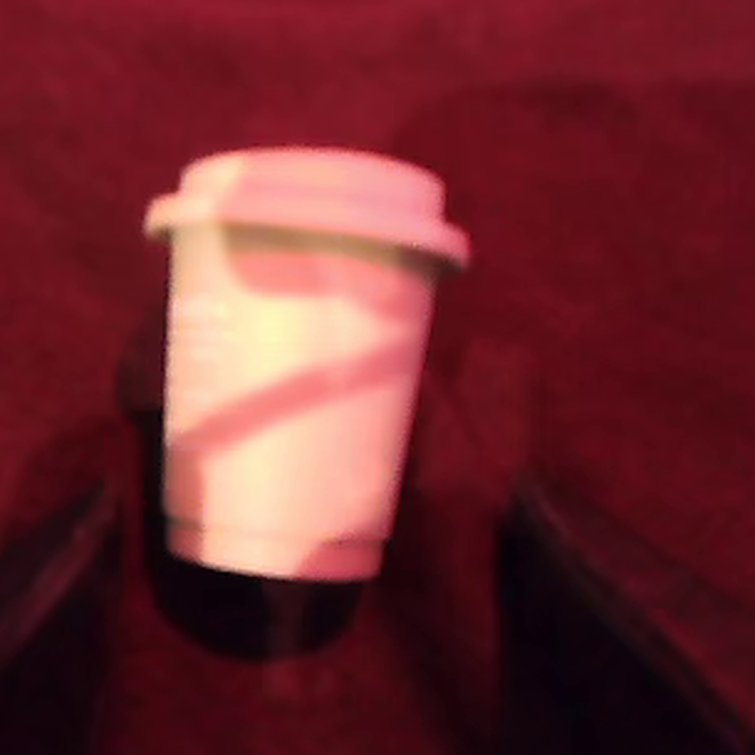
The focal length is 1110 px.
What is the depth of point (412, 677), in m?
0.122
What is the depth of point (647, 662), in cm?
8.9
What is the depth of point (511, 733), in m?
0.119
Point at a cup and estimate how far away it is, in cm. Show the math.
Position in the image: (308, 253)
Opposite edges: (308, 149), (308, 578)
Size in the image = 578 - 149 = 429 px
Actual size ≈ 4.3 cm
Distance = focal length × actual size / size in the image = 1110 × 4.3 / 429 = 11.1 cm
